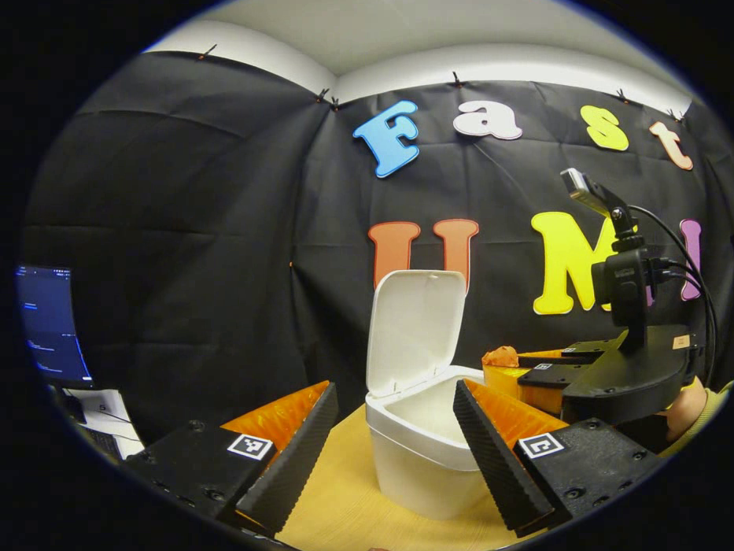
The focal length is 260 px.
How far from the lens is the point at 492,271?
570mm

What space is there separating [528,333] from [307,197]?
0.803 m

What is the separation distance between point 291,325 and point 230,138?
2.272 feet

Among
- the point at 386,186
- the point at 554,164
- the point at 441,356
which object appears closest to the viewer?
the point at 441,356

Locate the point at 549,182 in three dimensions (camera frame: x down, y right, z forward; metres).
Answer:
(-0.294, 0.481, 0.503)

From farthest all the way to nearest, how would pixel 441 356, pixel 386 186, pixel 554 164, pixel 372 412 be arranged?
pixel 386 186
pixel 554 164
pixel 441 356
pixel 372 412

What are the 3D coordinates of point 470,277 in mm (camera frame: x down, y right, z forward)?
(5, 261, 596)

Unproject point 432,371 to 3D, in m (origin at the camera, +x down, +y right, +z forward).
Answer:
(0.172, 0.098, 0.356)

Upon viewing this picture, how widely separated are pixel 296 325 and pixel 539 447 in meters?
0.794

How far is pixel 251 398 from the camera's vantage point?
60.7 cm

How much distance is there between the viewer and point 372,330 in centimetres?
26.2

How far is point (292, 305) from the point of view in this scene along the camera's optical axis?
0.783 m

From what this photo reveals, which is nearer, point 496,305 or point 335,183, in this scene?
point 496,305

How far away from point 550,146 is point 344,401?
3.736ft

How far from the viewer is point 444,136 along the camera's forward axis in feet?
2.167

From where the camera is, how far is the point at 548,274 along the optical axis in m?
0.495

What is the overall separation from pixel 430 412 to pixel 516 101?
3.368 ft

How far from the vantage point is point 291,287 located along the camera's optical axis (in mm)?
786

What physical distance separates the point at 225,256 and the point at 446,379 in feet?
2.034

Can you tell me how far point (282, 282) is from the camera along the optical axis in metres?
0.760

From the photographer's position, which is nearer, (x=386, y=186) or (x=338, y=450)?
(x=338, y=450)

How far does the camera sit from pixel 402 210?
704mm
